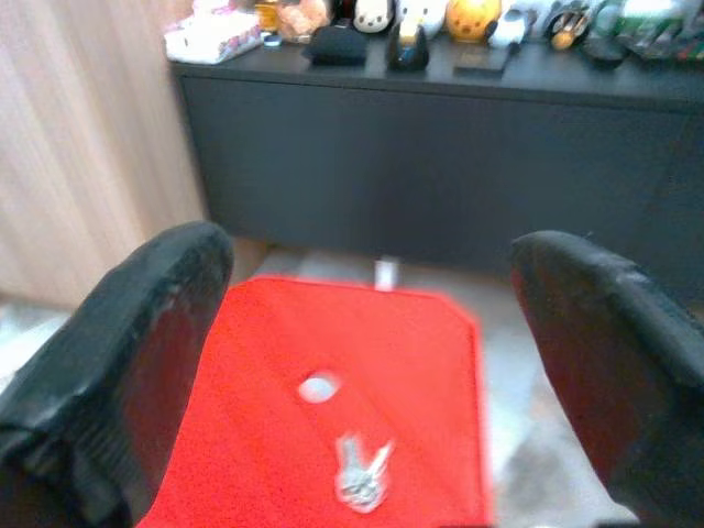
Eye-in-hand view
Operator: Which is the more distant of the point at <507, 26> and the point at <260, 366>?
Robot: point at <507, 26>
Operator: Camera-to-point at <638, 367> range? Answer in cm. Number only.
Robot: 6.3
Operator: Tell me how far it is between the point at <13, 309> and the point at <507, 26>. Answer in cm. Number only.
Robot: 113.4
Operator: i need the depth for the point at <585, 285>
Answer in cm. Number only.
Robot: 7.4
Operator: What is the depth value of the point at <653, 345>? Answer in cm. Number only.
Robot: 6.0
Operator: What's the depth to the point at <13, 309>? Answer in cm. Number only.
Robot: 92.2
